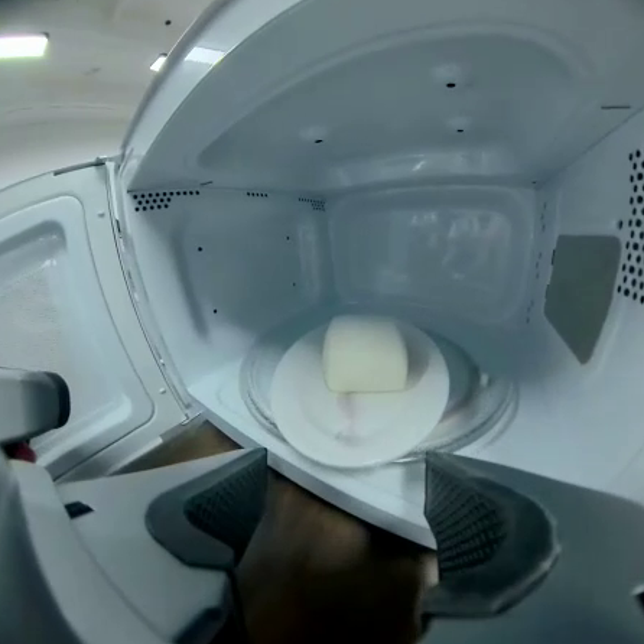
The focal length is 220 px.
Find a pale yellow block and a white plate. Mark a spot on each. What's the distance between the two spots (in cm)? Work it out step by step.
Pale yellow block: pixel (367, 355), depth ≈ 14.5 cm
White plate: pixel (358, 397), depth ≈ 14.7 cm
Gap across the image ≈ 2.9 cm
Depth gap = 14.7 - 14.5 = 0.2 cm
Straight-line distance = √(gap across the image² + depth gap²) = √(2.9² + 0.2²) = 2.9 cm
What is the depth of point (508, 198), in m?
0.19
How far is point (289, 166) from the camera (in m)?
0.18
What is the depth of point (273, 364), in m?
0.20
